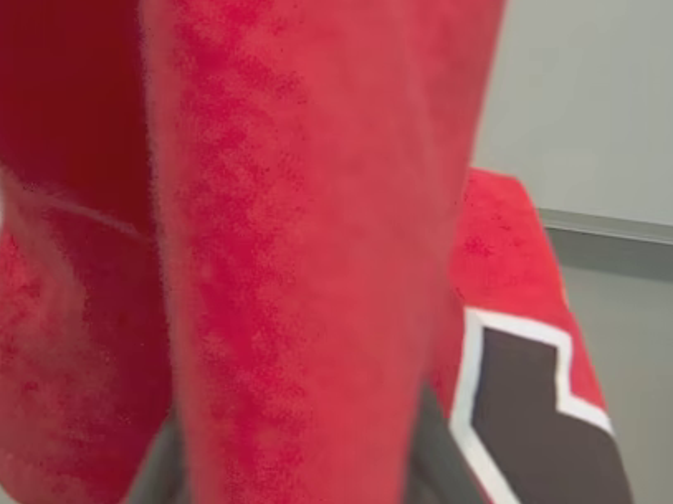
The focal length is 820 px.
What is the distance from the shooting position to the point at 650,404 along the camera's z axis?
0.670 m

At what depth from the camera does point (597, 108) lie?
66.0 centimetres

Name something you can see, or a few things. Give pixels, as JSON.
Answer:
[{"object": "cloth", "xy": [278, 40]}]

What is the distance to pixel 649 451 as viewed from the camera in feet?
2.086

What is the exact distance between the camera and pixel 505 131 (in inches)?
27.34
